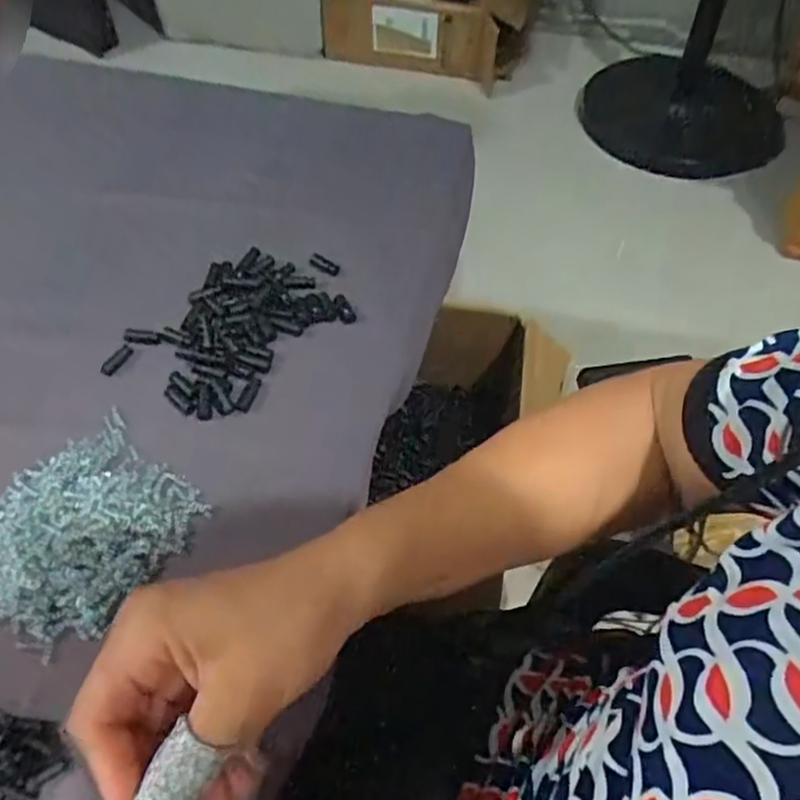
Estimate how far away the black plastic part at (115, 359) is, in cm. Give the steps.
Edges: (102, 374), (130, 346)
Actual size ≈ 2.7 cm
Size in pixels = √((130 − 102)² + (374 − 346)²) = 40 px
Focal length ≈ 690 px
Distance from the camera = focal length × actual size / size in pixels = 690 × 2.7 / 40 = 46.6 cm
